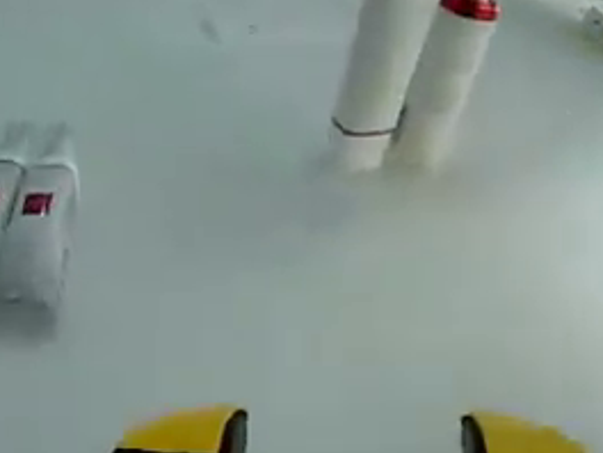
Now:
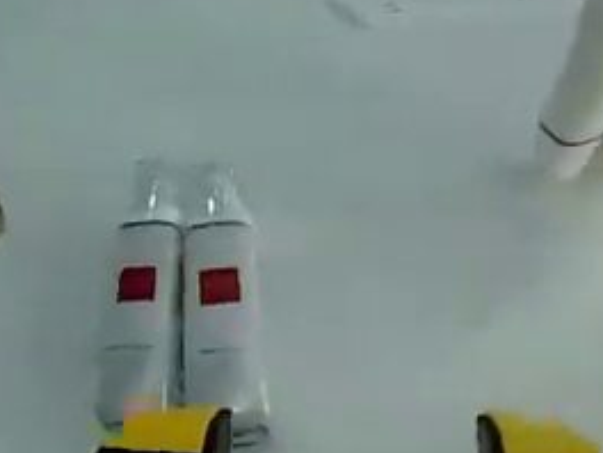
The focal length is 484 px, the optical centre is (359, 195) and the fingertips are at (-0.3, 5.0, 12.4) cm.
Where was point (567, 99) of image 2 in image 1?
[353, 95]
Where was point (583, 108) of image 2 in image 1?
[368, 103]
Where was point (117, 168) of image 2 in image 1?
out of view
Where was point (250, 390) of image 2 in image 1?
[38, 272]
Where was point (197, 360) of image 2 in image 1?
[10, 251]
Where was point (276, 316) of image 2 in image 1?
[82, 242]
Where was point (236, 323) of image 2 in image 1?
[40, 228]
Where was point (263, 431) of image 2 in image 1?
[46, 308]
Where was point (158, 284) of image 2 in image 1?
out of view
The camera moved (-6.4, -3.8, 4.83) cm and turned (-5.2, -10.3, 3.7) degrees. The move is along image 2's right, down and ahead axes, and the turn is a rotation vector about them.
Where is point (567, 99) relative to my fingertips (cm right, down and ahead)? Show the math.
Match in image 1: (353, 95)
Lens distortion: too large to triangulate
Estimated depth ≈ 22.5 cm
Right of the camera ≈ 10.5 cm
Down from the camera ≈ -4.8 cm
From the fingertips = (right, down, depth) - fingertips = (10.5, -4.8, 22.5) - (-0.3, 5.0, 12.4) = (10.8, -9.8, 10.1) cm
Between the fingers? no
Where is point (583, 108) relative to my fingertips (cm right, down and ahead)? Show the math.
Match in image 1: (368, 103)
Lens distortion: too large to triangulate
Estimated depth ≈ 22.2 cm
Right of the camera ≈ 11.3 cm
Down from the camera ≈ -4.4 cm
From the fingertips = (right, down, depth) - fingertips = (11.3, -4.4, 22.2) - (-0.3, 5.0, 12.4) = (11.6, -9.4, 9.8) cm
Between the fingers? no
